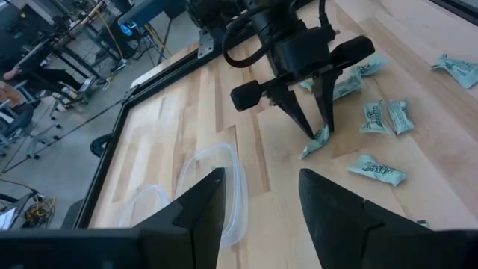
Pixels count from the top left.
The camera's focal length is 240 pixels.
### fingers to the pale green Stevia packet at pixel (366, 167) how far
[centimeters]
20.7 cm.

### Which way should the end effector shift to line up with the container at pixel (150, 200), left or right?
Left.

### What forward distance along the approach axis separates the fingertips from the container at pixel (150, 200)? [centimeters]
27.6 cm.

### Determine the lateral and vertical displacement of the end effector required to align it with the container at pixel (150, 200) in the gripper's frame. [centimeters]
Left 17.6 cm, down 20.4 cm.

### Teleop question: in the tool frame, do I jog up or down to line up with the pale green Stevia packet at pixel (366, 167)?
Down.

